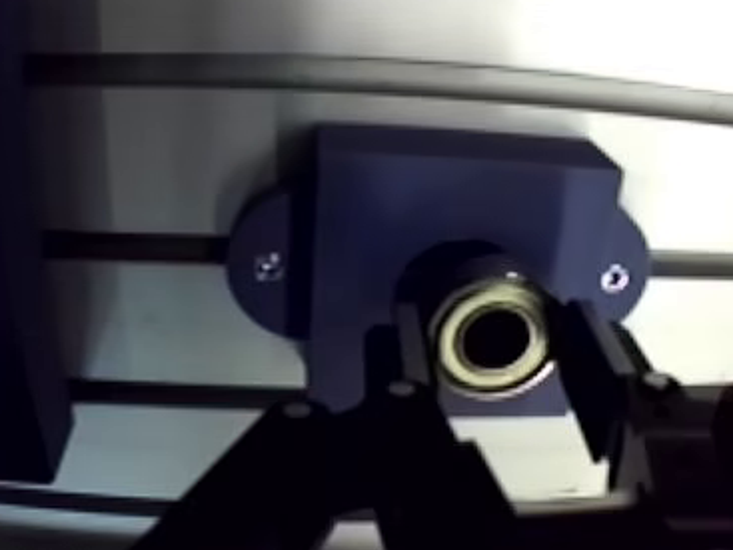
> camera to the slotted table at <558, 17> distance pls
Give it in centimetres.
Maybe 18.3 centimetres.
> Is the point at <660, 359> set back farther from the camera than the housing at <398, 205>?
yep
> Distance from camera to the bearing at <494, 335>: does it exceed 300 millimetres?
nope
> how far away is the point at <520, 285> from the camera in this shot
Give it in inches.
Its depth is about 6.9 inches.
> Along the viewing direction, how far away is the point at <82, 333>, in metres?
It's roughly 0.217 metres from the lens.
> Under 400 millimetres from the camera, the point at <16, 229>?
yep
